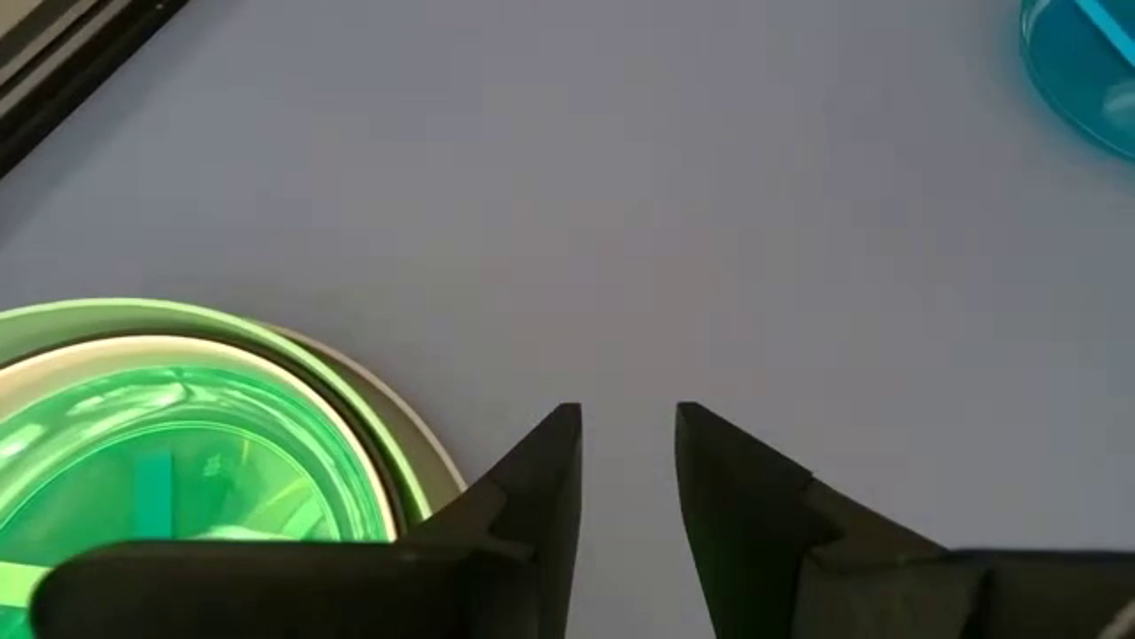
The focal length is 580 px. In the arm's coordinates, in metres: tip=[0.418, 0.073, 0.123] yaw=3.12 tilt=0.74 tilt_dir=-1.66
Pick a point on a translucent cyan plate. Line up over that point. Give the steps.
Translucent cyan plate: at (1077, 32)
Going straight down, the gripper lands at: (577, 497)
Offset right in the image ≈ 0.283 m
Offset up in the image ≈ 0.252 m
Image right, in the arm's axes = (cos(yaw), sin(yaw)) = (cos(3.12), sin(3.12)) = (-1.000, 0.022)
Image up, in the arm's axes = (-sin(yaw), cos(yaw)) = (-0.022, -1.000)
Move = offset right * image right + offset up * image up = 0.283 * (-1.000, 0.022) + 0.252 * (-0.022, -1.000) = (-0.289, -0.246) m
New position = tip + move = (0.418, 0.073) + (-0.289, -0.246) = (0.129, -0.173) m
Distance to move = sqrt((-0.289)^2 + (-0.246)^2) = 0.380 m
Lined up before the move (within 0.02 m)? 0.380 >= 0.02, so no
